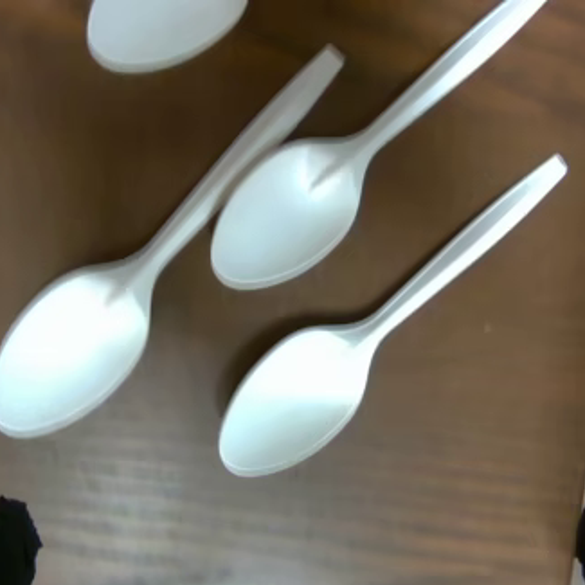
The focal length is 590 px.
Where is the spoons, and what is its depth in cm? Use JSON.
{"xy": [294, 396], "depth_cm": 20.3}
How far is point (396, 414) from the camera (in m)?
0.221
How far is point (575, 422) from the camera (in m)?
0.234
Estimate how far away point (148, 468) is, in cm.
20.6
